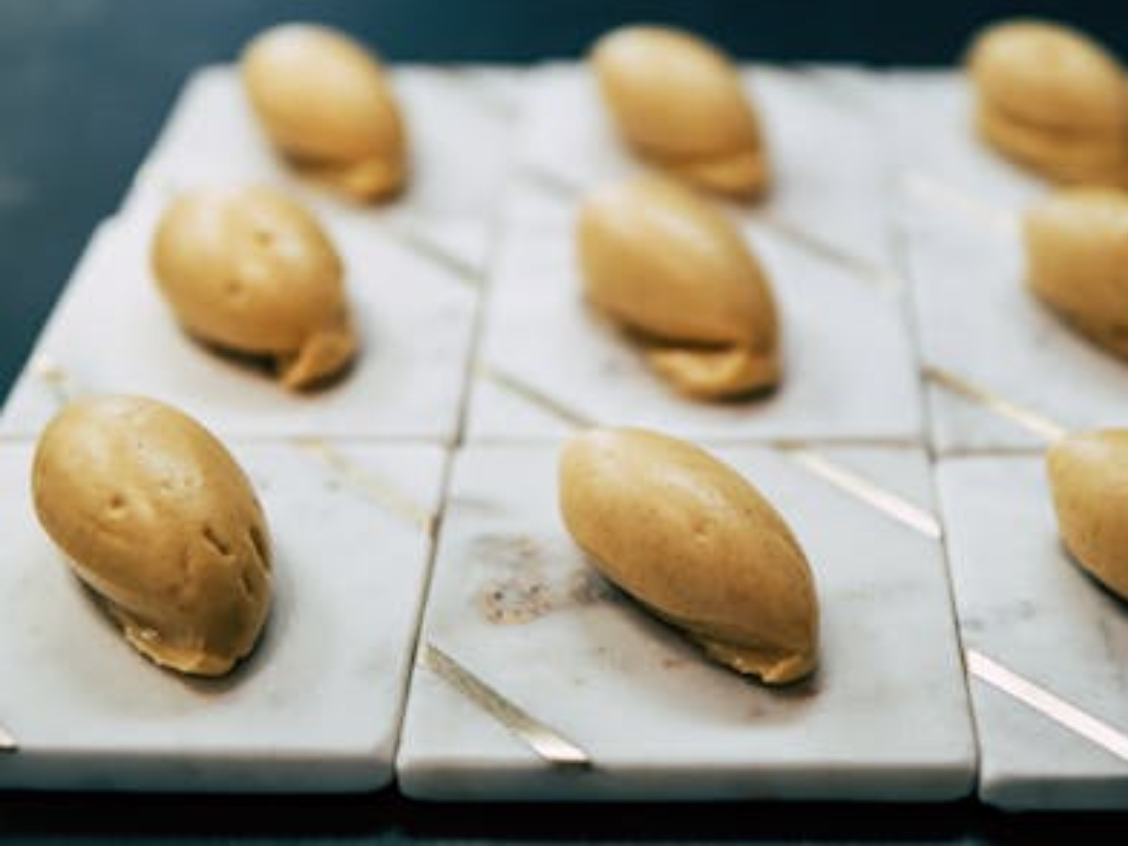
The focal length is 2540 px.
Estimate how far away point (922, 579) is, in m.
0.478
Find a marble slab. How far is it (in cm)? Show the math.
Pixel: (663, 674)
Edges: (427, 634), (956, 657)
Apparent span = √((956 - 427)² + (657 - 634)²) = 529 px
Real span ≈ 9.5 cm
Depth = focal length · real span / apparent span = 2540 · 9.5 / 529 = 45.6 cm
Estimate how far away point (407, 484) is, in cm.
49.8
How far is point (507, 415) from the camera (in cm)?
51.8
